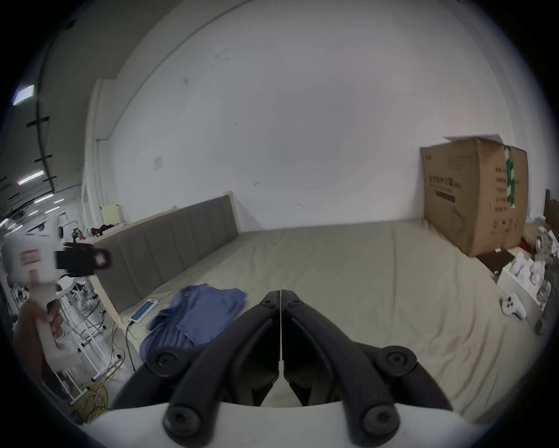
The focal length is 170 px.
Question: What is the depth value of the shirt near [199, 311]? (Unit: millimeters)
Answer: 494 mm

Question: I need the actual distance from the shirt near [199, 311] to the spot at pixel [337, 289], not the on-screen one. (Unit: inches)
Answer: 19.3 in

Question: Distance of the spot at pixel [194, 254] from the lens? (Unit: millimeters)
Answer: 948 mm

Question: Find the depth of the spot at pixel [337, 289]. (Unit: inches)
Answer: 19.8 in

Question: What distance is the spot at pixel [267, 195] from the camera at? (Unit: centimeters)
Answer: 127.9 cm

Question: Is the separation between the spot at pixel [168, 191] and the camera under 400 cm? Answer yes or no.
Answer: yes

